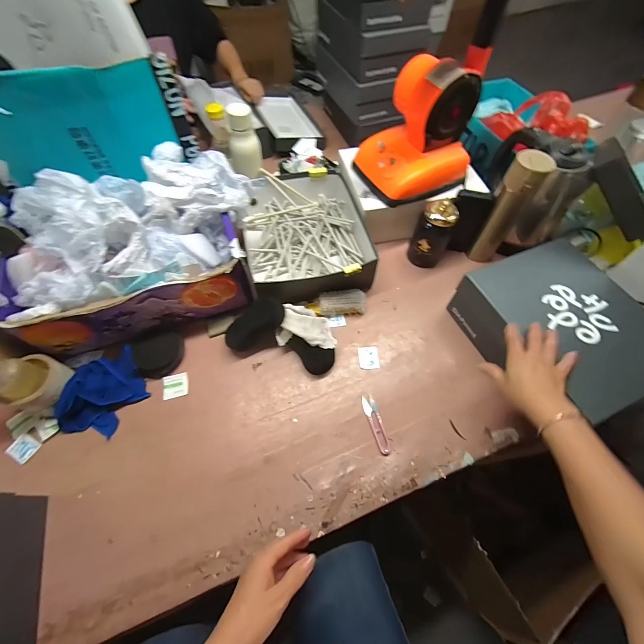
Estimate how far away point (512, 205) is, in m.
0.615
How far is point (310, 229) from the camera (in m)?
0.663
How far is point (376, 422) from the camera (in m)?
0.546
